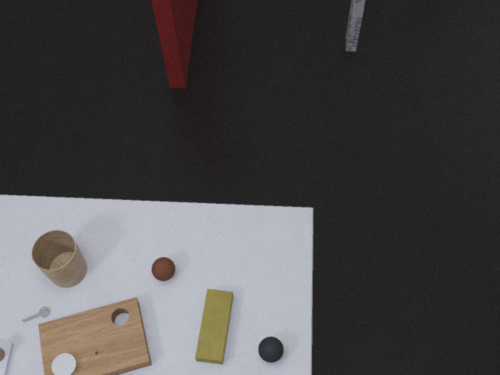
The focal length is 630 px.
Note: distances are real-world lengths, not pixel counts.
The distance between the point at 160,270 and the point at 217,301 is 0.114 metres.
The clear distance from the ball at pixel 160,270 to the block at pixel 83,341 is 0.048 metres.
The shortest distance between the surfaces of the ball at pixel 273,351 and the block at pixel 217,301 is 0.056 metres.
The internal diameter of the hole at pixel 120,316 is 0.031 metres.
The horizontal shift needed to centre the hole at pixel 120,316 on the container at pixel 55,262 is 0.147 metres.
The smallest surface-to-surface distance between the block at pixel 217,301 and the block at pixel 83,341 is 0.075 metres.
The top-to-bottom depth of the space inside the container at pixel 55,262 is 0.086 metres.
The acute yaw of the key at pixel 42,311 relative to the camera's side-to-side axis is 33°.
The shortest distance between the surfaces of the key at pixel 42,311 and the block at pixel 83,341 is 0.019 metres.
